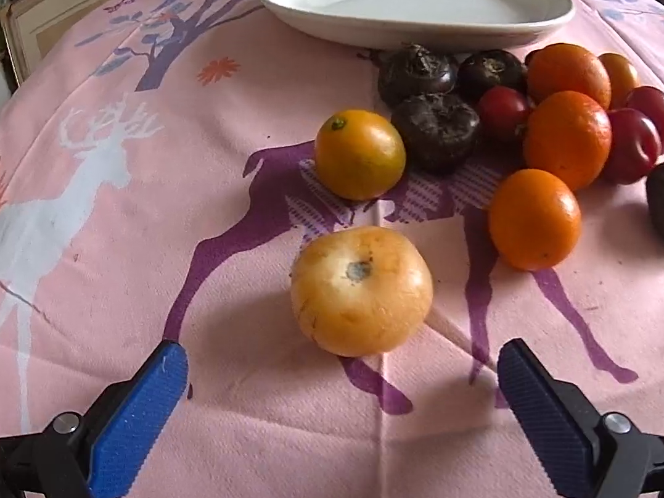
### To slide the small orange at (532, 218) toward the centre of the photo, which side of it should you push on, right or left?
right

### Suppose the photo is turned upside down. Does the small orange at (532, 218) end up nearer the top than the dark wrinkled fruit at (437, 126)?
yes

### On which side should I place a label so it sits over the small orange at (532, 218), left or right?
right

